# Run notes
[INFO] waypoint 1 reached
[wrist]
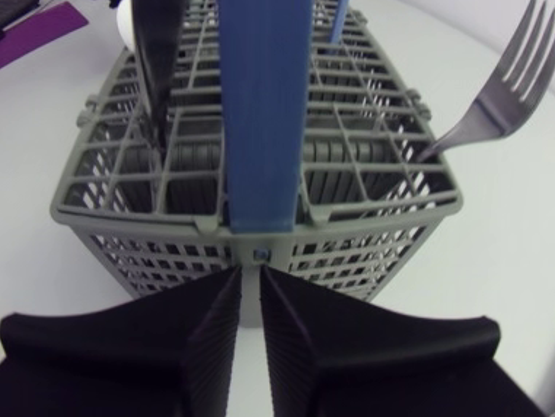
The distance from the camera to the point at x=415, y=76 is 14.9 in.
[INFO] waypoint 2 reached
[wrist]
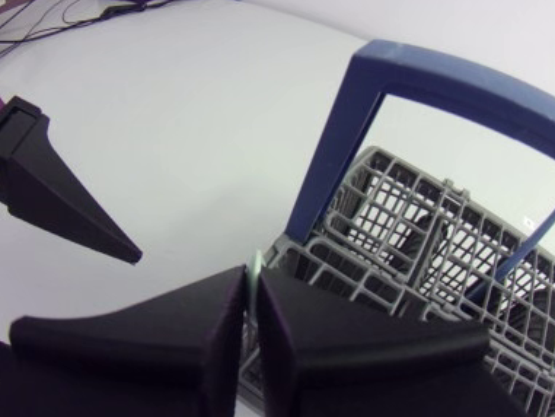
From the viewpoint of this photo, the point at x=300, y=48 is 20.1 in away.
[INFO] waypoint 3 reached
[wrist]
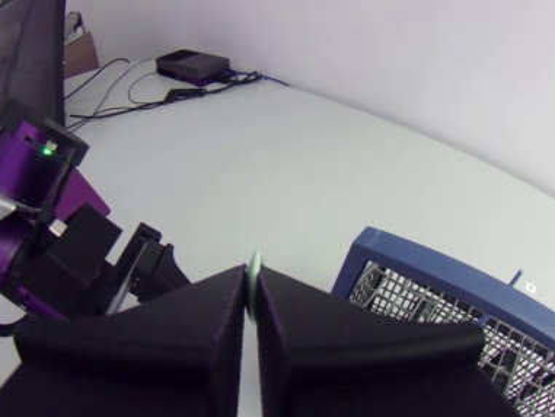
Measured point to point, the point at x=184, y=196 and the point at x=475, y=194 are 19.5 in apart.
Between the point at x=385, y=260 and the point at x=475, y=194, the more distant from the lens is the point at x=475, y=194.
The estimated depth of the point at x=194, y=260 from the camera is 16.7 in.
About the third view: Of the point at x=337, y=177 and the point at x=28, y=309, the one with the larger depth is the point at x=337, y=177.
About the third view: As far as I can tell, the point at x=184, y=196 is 20.4 in from the camera.
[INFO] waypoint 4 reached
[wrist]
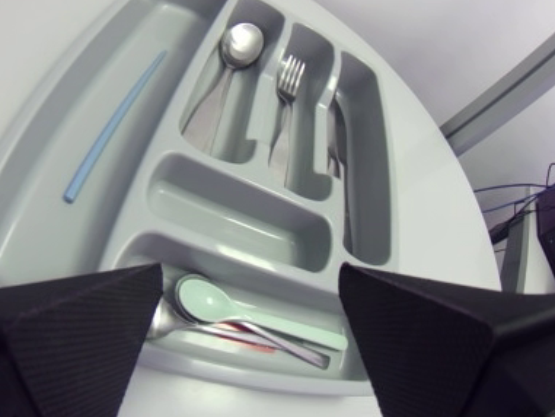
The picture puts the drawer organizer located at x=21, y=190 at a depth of 6.2 in.
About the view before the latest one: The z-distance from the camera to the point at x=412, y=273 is 6.0 in.
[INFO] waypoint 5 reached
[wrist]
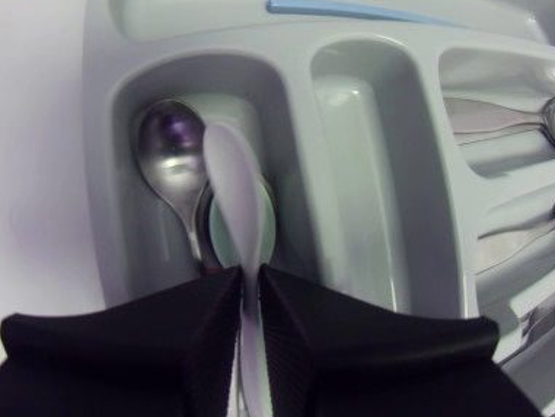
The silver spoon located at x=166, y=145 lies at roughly 4.2 in from the camera.
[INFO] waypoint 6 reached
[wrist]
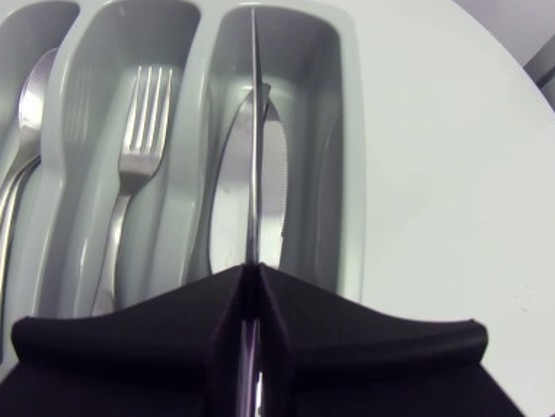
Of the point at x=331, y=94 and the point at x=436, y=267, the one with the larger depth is the point at x=436, y=267.
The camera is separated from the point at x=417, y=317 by 6.3 in.
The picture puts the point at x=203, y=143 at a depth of 5.1 in.
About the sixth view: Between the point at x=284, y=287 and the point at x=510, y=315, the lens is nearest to the point at x=284, y=287.
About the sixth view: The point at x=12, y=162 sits 5.8 in from the camera.
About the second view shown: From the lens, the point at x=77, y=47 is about 19.5 in away.
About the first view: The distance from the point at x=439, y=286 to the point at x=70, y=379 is 9.3 in.
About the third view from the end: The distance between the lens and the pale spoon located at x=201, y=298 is 7.4 in.
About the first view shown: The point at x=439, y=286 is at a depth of 8.5 in.
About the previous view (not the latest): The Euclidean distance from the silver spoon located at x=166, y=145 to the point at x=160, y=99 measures 0.7 in.
